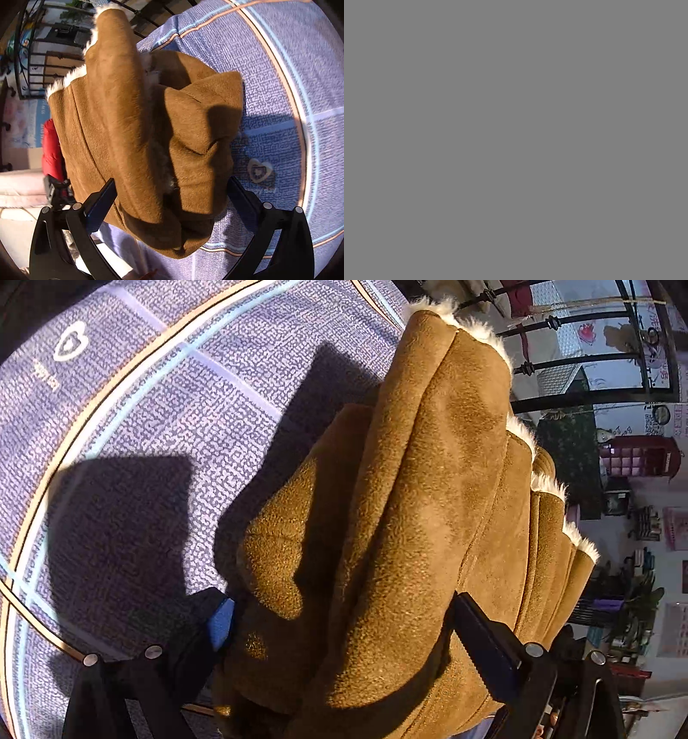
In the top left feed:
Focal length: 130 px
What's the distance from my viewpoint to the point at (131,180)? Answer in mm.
Its depth is about 91 mm.
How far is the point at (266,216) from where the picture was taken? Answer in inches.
About 2.0 in.
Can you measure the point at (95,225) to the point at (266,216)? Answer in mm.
Best guess: 106 mm.
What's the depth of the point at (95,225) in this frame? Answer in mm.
Its depth is about 61 mm.
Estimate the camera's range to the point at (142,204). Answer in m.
Roughly 0.091 m.
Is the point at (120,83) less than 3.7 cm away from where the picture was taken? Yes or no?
no
